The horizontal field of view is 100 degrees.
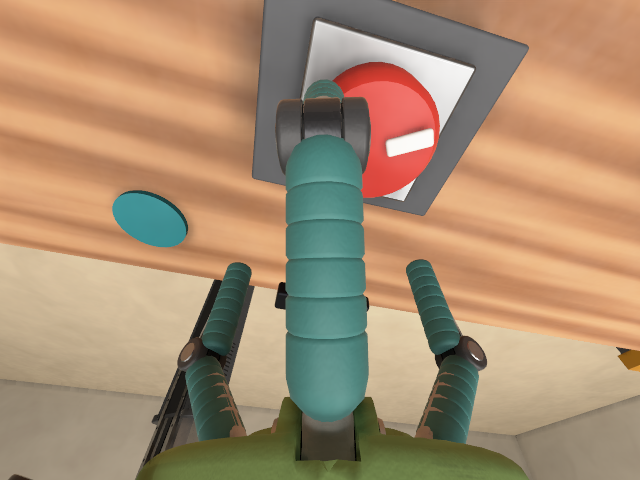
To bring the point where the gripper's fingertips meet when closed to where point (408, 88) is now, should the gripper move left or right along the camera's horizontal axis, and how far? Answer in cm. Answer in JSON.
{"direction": "right", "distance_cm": 3.2}

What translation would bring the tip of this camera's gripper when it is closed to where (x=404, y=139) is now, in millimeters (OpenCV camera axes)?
(33, -37, -18)

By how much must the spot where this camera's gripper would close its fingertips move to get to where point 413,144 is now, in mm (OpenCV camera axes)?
(37, -35, -17)

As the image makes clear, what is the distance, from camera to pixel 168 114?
0.637 feet

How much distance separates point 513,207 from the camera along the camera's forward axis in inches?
9.36

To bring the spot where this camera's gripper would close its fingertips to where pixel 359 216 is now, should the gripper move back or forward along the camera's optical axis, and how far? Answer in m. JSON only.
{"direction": "back", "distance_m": 0.088}

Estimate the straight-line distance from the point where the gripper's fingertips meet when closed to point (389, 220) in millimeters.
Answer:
135

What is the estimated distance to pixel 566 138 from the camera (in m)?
0.196

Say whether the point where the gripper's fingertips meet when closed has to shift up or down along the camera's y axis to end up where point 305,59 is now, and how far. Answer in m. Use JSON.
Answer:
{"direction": "up", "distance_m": 0.079}

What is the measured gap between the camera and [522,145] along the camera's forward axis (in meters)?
0.200

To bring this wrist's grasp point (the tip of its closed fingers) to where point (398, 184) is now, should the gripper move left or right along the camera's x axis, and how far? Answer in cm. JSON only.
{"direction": "right", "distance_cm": 3.6}

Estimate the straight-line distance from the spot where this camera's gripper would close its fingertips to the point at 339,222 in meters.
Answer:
0.091

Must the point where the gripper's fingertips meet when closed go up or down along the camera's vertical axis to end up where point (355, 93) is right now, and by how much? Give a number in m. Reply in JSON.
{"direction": "up", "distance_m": 0.053}

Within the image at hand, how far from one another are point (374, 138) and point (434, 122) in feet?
0.085

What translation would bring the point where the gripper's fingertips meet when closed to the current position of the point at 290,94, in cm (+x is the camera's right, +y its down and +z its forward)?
(-1.9, -6.8, 0.4)

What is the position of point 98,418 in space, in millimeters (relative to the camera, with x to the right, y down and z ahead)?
(-2444, 1969, 2961)

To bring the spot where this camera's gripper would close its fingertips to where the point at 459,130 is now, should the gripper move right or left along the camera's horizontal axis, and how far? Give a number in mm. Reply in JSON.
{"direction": "right", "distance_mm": 72}

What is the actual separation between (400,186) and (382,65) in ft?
0.177

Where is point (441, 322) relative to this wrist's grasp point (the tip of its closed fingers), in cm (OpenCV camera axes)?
(5.0, 4.2, -1.5)

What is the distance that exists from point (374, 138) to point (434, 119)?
0.026m
